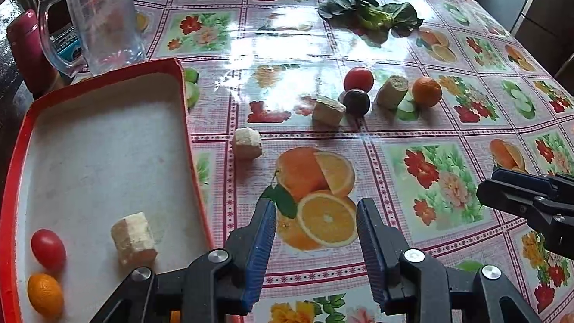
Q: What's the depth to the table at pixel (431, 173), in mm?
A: 234 mm
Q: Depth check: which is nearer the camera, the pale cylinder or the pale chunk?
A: The pale chunk
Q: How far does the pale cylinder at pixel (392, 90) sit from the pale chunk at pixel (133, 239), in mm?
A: 256 mm
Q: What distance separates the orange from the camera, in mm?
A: 276 mm
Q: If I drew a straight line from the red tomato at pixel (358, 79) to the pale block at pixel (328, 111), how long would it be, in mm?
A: 58 mm
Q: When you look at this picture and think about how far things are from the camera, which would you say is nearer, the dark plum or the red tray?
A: The red tray
